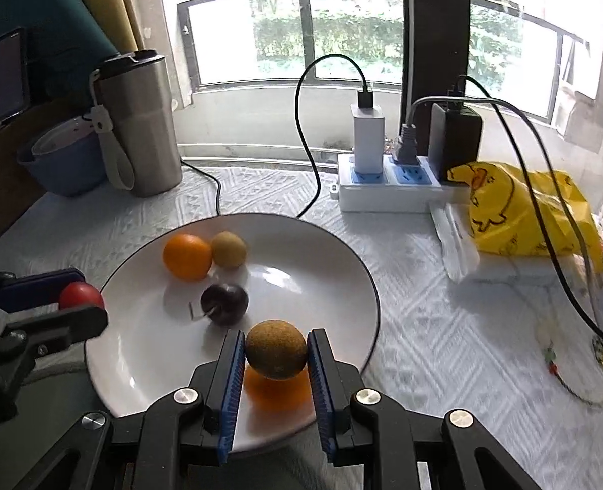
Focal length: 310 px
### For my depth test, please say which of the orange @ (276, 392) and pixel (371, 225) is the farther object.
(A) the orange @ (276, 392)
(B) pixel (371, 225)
B

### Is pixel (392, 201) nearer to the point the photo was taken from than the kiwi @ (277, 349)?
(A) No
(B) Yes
A

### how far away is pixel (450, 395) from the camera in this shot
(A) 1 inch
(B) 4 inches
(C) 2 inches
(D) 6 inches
D

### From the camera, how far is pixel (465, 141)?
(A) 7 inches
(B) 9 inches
B

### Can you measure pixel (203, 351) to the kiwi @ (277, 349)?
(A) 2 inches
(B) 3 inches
B

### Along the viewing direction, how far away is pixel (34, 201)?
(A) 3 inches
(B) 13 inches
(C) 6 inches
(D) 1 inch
B

